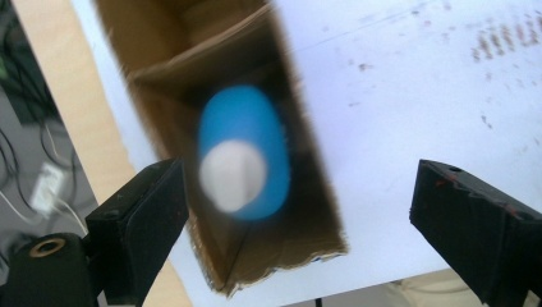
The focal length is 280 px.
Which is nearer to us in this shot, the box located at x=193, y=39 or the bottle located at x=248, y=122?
bottle
